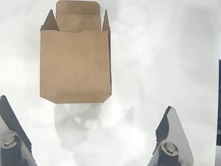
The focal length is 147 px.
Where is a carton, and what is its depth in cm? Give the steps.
Pixel: (75, 66)
Endpoints: (40, 52), (110, 52)
Span in the image = 110 − 40 = 70 px
Physical span ≈ 8.3 cm
Depth = focal length × physical span ÷ span in the image = 147 × 8.3 ÷ 70 = 17.4 cm
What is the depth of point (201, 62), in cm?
26.5
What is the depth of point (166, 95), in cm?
25.4
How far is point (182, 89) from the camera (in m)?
0.257
